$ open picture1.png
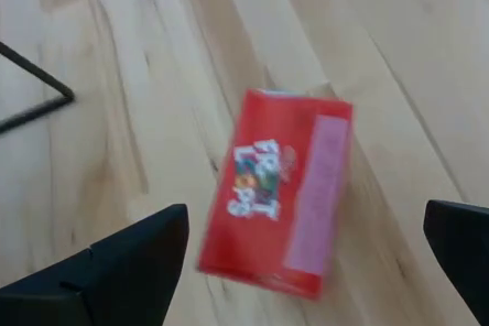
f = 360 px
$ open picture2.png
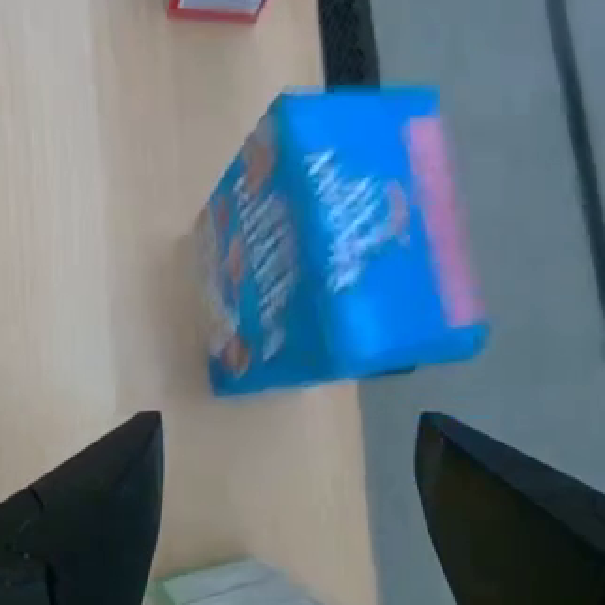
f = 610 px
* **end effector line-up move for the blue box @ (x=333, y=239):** Right: 12 millimeters and up: 26 millimeters.
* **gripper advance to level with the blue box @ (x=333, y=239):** 50 millimeters.
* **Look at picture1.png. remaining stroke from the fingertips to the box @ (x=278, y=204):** 14 millimeters.
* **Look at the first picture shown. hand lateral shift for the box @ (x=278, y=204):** Left: 9 millimeters.
